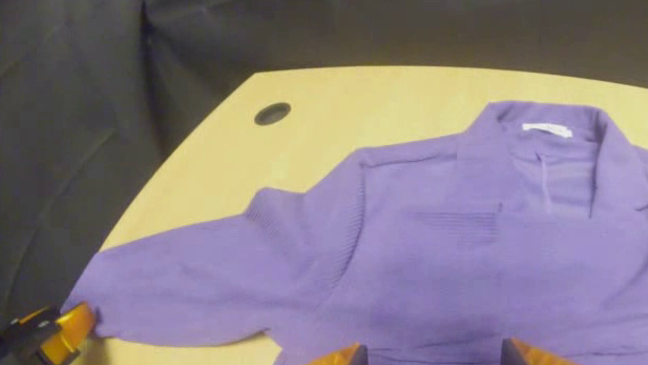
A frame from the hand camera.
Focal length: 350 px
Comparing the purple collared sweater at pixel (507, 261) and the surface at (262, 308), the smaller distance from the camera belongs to the purple collared sweater at pixel (507, 261).
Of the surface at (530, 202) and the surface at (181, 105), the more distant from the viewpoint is the surface at (181, 105).
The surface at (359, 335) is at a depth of 8 in.
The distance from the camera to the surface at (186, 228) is 14 in.
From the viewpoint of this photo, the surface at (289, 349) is 9 in away.
